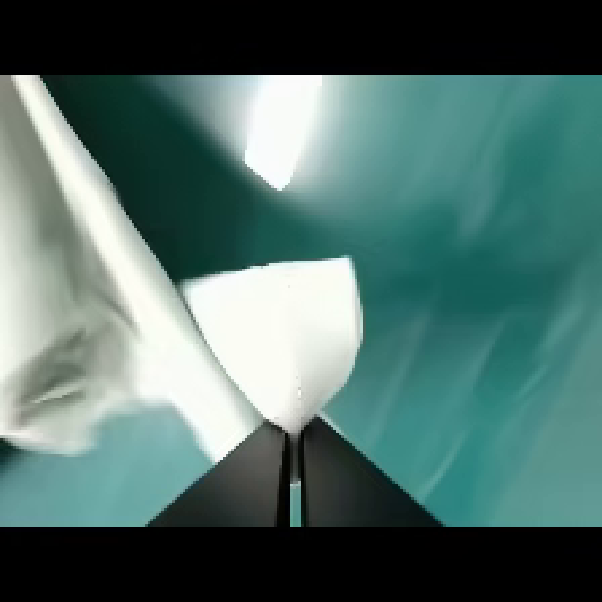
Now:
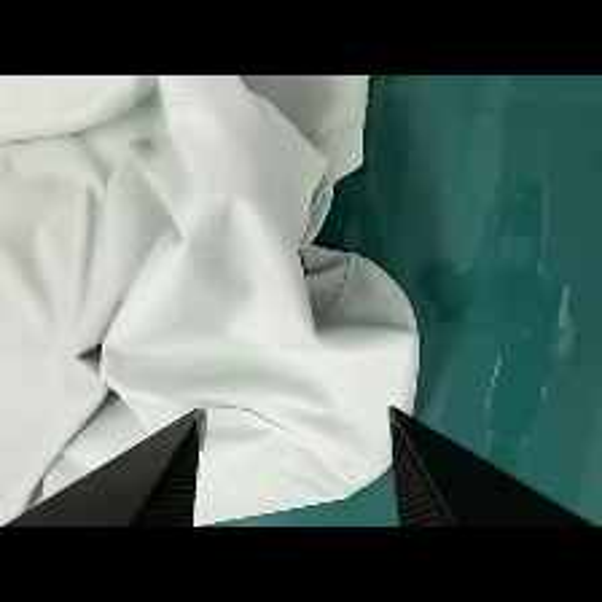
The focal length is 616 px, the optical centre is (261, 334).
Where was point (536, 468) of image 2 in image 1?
out of view
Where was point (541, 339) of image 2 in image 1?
out of view
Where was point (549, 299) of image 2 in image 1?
out of view
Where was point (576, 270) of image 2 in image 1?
out of view
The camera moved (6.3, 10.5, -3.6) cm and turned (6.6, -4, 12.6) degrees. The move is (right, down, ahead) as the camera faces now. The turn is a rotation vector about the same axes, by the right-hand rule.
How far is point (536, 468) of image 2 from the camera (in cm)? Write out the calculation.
Same point in image 1: out of view, so can't triangulate
Depth: about 33.4 cm
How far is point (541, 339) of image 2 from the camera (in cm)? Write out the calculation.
Same point in image 1: out of view, so can't triangulate
Depth: about 31.7 cm
